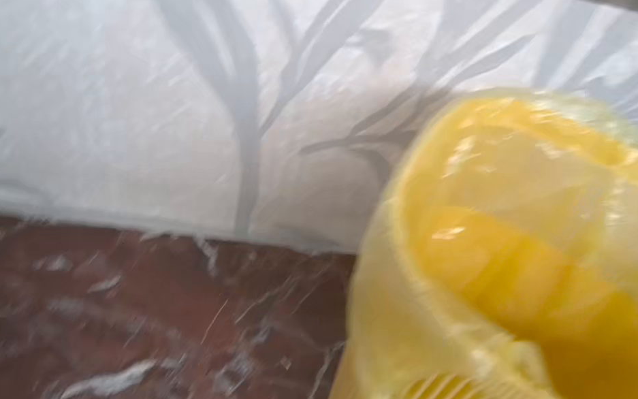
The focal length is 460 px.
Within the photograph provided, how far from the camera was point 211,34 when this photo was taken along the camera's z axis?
456mm

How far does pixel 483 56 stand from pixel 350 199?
0.23 metres

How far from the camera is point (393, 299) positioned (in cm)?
22.8

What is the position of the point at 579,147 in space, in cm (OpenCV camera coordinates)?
(20.3, -3.8, 36.9)

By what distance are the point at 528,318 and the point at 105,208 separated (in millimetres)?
517

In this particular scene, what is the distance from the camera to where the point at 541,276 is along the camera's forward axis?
1.424ft

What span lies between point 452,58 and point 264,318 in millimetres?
341

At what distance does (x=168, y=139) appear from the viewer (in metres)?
0.54

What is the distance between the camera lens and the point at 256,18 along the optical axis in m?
0.45

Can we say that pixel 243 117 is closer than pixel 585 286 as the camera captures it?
No

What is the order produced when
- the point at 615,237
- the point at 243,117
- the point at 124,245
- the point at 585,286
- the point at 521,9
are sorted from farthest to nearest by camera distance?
1. the point at 124,245
2. the point at 243,117
3. the point at 521,9
4. the point at 585,286
5. the point at 615,237

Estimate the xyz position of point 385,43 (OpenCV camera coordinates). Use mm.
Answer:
(67, -150, 473)

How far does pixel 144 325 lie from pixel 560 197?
42.6 cm

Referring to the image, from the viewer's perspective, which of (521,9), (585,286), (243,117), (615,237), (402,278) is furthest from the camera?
(243,117)

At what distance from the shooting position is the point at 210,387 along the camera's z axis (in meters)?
0.47

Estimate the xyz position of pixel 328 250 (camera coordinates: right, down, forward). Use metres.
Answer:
(0.012, 0.065, 0.627)

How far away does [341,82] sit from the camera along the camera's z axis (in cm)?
50.0

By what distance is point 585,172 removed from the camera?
37.4 centimetres

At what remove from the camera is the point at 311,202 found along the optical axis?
0.61m

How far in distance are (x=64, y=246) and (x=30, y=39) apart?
0.22 meters

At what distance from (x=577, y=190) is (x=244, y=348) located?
13.99 inches
